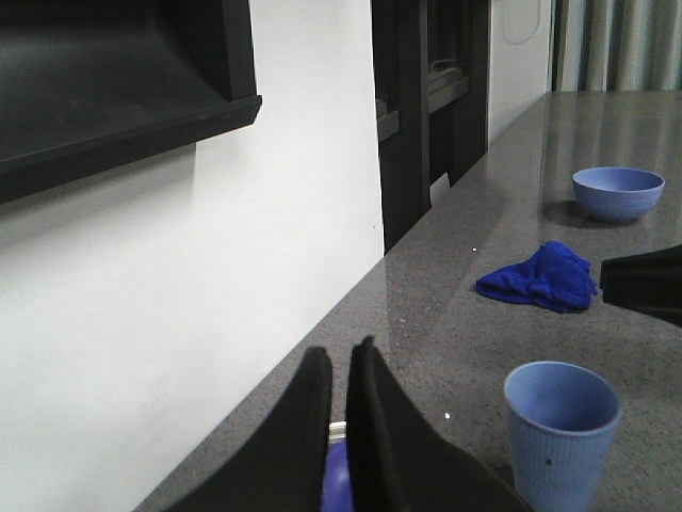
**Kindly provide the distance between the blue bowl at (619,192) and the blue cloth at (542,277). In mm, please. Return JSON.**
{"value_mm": 273}

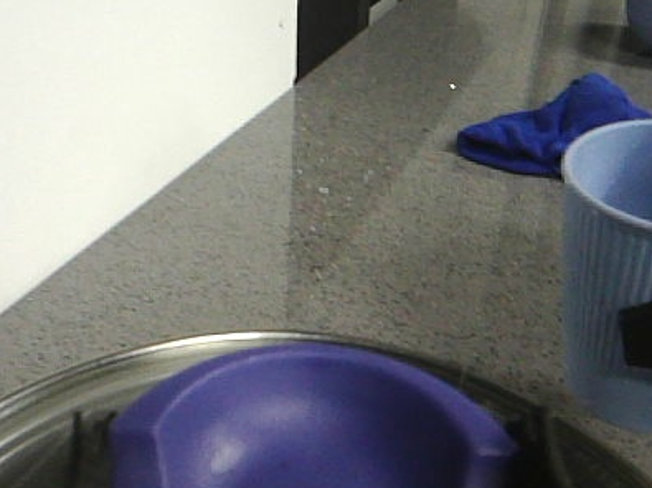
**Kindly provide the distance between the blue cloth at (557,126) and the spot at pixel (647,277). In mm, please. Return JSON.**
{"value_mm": 386}

